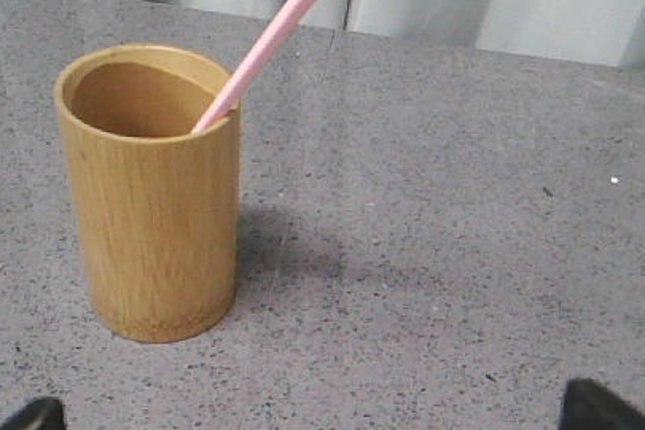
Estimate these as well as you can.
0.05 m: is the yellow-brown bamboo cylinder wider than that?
Yes
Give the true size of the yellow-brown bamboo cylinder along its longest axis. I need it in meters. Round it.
0.15 m
